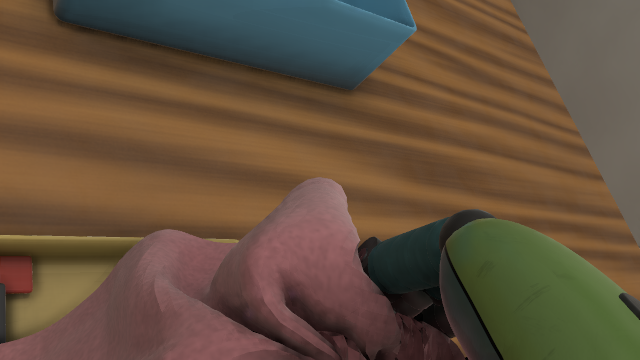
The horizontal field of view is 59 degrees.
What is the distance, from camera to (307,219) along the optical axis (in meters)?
0.182

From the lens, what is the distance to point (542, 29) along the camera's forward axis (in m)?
1.585

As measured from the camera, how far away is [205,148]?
1.456ft

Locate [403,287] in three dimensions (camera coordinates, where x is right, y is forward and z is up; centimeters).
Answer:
(2.4, 16.5, -3.1)

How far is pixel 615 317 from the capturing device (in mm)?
94

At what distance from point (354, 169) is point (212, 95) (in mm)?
152

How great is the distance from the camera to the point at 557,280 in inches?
4.08

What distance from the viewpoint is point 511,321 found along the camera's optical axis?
0.325 feet

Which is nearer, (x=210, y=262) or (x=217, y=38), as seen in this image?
(x=210, y=262)

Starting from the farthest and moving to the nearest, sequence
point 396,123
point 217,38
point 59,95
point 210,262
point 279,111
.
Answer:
point 396,123, point 279,111, point 217,38, point 59,95, point 210,262

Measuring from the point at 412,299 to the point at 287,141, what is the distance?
324 millimetres

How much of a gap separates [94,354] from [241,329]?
0.097 m

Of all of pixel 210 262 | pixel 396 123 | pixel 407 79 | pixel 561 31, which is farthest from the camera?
pixel 561 31

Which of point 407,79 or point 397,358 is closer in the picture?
point 397,358

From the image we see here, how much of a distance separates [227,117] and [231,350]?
33.0cm

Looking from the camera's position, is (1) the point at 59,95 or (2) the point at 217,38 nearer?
(1) the point at 59,95

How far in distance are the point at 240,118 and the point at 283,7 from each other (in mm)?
99

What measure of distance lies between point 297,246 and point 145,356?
2.57 inches

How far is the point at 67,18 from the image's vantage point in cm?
41.8

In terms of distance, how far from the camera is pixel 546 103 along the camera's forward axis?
2.978 ft

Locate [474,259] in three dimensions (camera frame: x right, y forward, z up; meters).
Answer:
(0.032, 0.119, -0.017)

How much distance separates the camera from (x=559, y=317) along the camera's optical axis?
3.71 inches

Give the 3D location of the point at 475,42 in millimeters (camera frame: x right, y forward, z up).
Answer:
(237, 860, 209)
